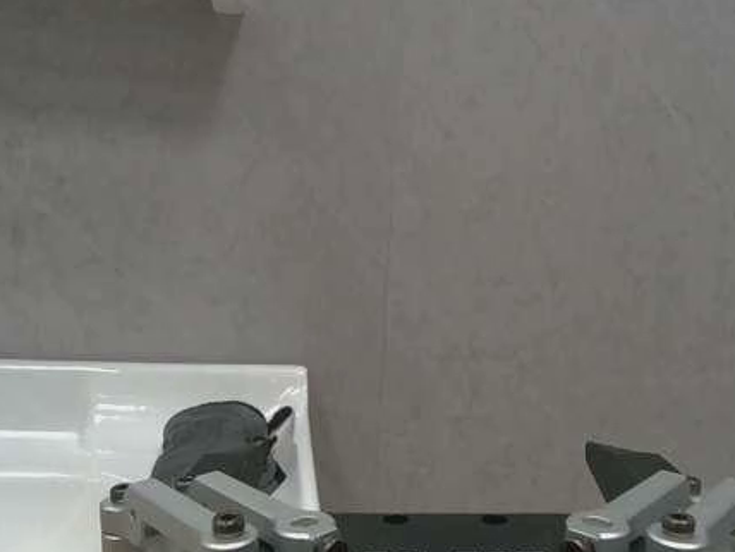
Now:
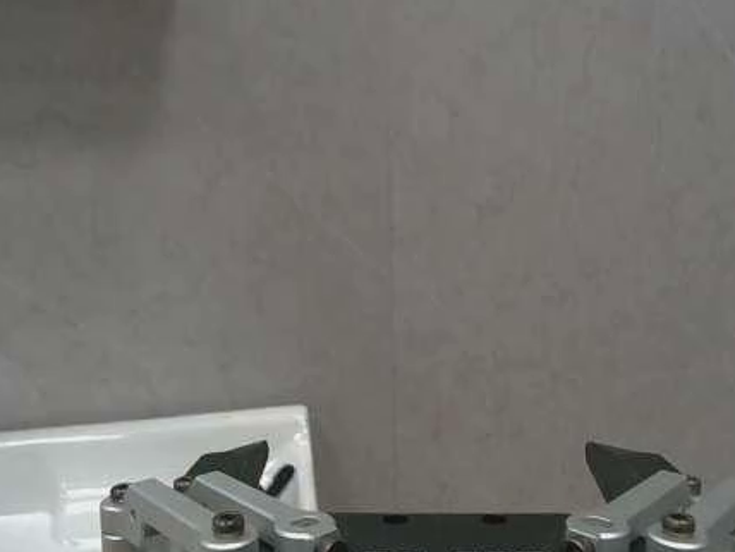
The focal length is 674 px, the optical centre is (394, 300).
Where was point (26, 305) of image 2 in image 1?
[87, 254]
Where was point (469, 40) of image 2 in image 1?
[464, 80]
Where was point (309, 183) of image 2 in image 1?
[328, 179]
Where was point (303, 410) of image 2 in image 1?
[303, 369]
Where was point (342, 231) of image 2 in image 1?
[350, 221]
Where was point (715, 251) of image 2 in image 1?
[664, 274]
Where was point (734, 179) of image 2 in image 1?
[679, 214]
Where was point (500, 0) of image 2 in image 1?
[490, 52]
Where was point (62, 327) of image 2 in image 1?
[113, 276]
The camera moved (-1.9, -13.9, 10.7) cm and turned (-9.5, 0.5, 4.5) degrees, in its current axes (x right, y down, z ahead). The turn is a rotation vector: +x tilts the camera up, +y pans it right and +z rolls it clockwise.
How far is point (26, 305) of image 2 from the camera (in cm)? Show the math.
In image 1: (87, 254)
Lens distortion: small
With the camera's turn undone = (87, 254) rotated by (9.5, -0.5, -4.5) degrees = (66, 165)
Parallax in y = 165 - 305 = -140 px
Pixels from centre = 165 - 300 = -135 px
Depth = (focal length * move down - pixels from centre * move ahead) / parallax = (674 * (-13.9) - (-135) * 10.7) / (-140) = (-9368.6 - (-1444.5)) / (-140) = -7924.1 / (-140) = 56.6 cm
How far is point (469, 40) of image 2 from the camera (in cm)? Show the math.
In image 1: (464, 80)
Lens distortion: small
With the camera's turn undone = (464, 80) rotated by (9.5, -0.5, -4.5) degrees = (440, -57)
Parallax in y = -57 - 40 = -97 px
Pixels from centre = -57 - 300 = -357 px
Depth = (focal length * move down - pixels from centre * move ahead) / parallax = (674 * (-13.9) - (-357) * 10.7) / (-97) = (-9368.6 - (-3819.9)) / (-97) = -5548.7 / (-97) = 57.2 cm
